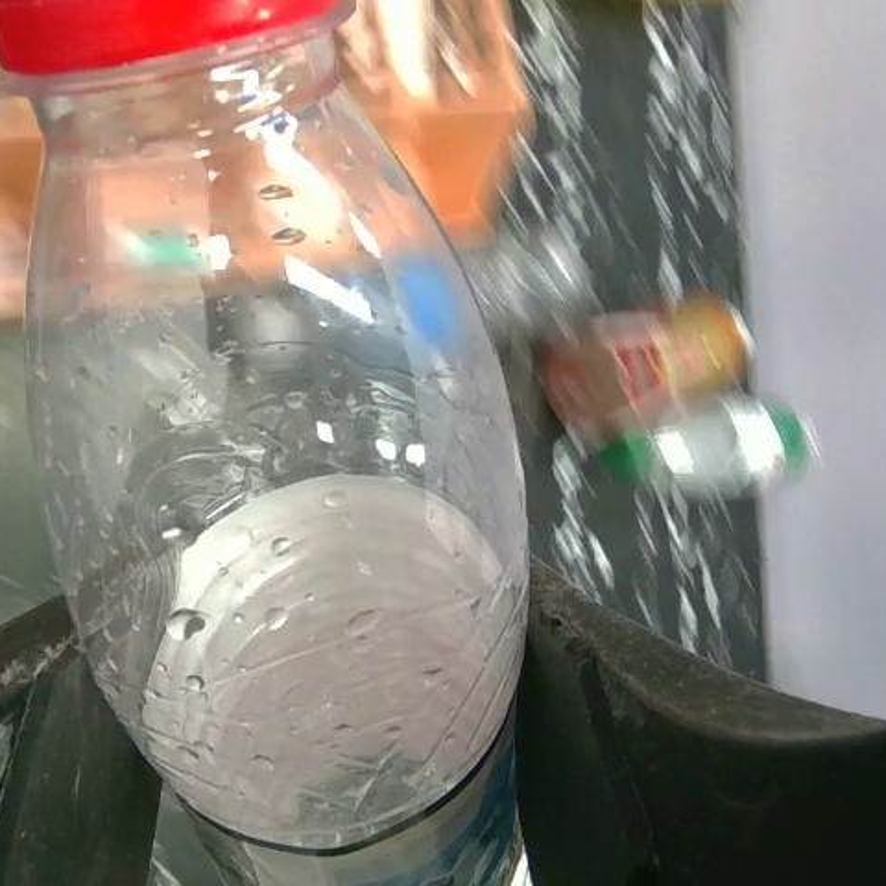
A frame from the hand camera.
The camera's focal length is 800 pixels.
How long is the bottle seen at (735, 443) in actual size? Approx. 13.4 cm
